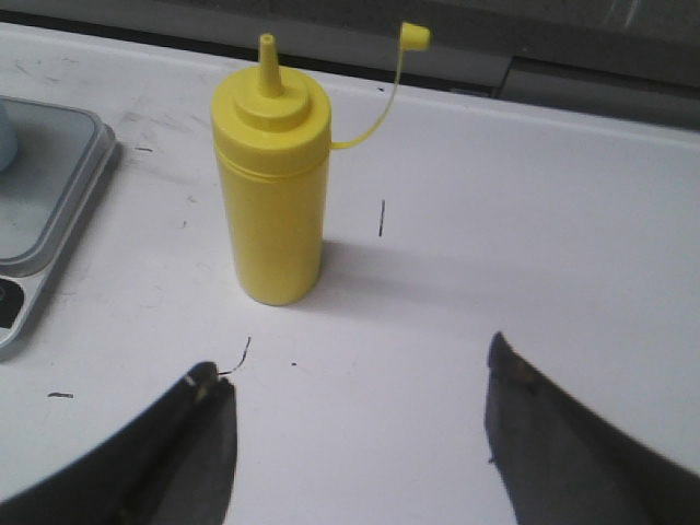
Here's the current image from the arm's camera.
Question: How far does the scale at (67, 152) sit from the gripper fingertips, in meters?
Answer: 0.366

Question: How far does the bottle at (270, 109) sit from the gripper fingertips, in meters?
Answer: 0.175

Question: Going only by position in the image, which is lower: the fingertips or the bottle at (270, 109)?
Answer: the fingertips

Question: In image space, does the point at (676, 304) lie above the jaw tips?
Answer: yes

